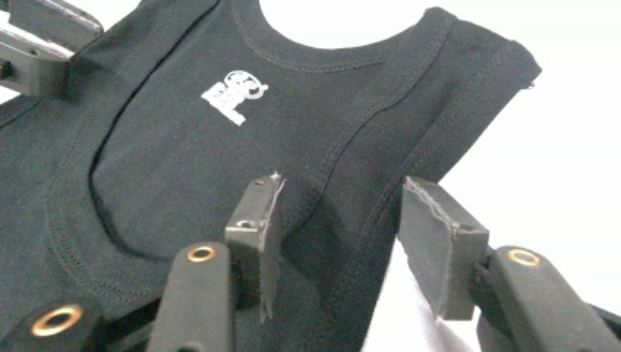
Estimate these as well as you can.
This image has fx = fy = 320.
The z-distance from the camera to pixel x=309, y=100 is 135 mm.
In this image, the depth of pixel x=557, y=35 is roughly 128 mm.
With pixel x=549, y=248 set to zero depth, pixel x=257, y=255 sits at -30 mm.
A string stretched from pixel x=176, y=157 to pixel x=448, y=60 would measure 119 mm.
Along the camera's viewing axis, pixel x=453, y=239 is 67 mm out.
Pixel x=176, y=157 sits 138 mm from the camera.
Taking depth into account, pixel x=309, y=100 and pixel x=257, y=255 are 84 mm apart.
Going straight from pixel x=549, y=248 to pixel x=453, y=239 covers 54 mm.
